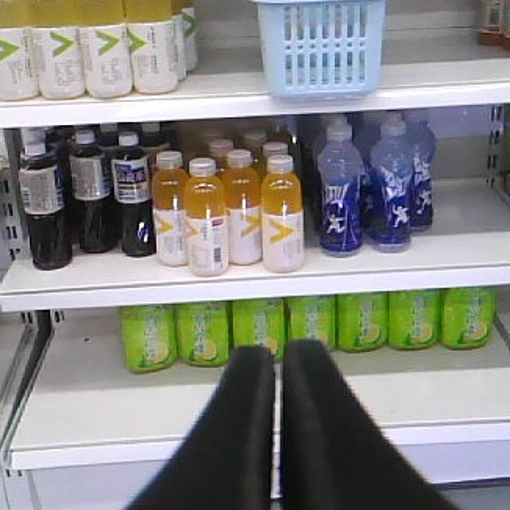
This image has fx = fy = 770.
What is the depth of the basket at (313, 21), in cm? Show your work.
Actual size ≈ 16.6 cm
Endpoints: (258, 24), (383, 18)
Apparent size = √((383 − 258)² + (24 − 18)²) = 125 px
Distance from the camera = focal length × actual size / apparent size = 770 × 16.6 / 125 = 102.3 cm
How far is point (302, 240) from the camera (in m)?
1.233
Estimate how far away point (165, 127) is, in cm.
129.1
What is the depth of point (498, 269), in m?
1.242
